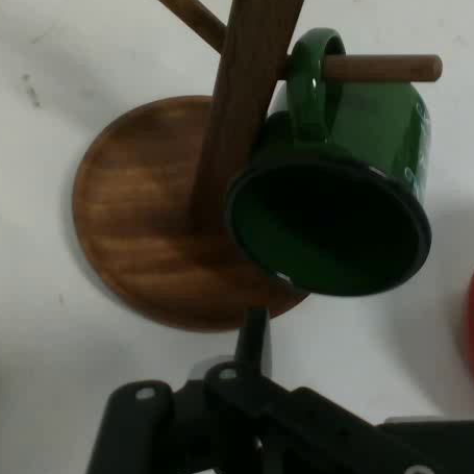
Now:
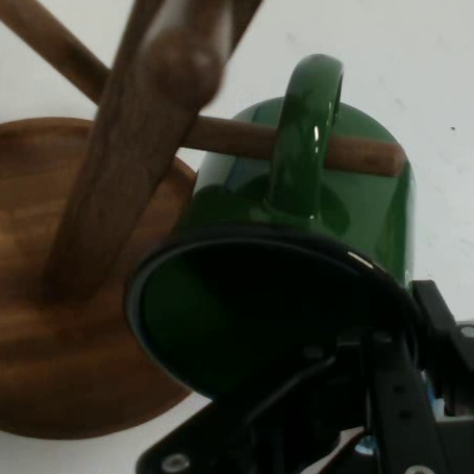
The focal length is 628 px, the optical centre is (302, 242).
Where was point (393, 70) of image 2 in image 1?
[449, 12]
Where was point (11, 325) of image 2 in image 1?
[170, 246]
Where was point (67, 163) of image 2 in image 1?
[190, 125]
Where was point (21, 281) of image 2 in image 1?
[171, 215]
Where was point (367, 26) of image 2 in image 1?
out of view
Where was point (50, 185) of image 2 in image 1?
[180, 143]
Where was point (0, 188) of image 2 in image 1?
[145, 149]
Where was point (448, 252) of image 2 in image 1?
out of view
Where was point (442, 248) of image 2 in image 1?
out of view
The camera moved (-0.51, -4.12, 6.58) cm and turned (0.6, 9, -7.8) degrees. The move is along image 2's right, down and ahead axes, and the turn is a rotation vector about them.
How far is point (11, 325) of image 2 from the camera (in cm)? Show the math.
Same point in image 1: (170, 246)
Lens distortion: small
With the camera's turn undone = (170, 246) rotated by (-0.6, -9, 7.8) degrees = (63, 227)
Disparity in y = 227 − 325 = -98 px
Pixels from centre = 227 − 242 = -15 px
Depth = (focal length × move down − pixels from centre × move ahead) / disparity = (628 × (-4.12) − (-15) × 6.58) / (-98) = (-2587.36 − (-98.7)) / (-98) = -2488.66 / (-98) = 25.4 cm
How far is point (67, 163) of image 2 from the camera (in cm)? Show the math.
Same point in image 1: (190, 125)
Lens distortion: small
With the camera's turn undone = (190, 125) rotated by (-0.6, -9, 7.8) degrees = (103, 106)
Disparity in y = 106 − 163 = -57 px
Pixels from centre = 106 − 242 = -136 px
Depth = (focal length × move down − pixels from centre × move ahead) / disparity = (628 × (-4.12) − (-136) × 6.58) / (-57) = (-2587.36 − (-894.88)) / (-57) = -1692.48 / (-57) = 29.7 cm
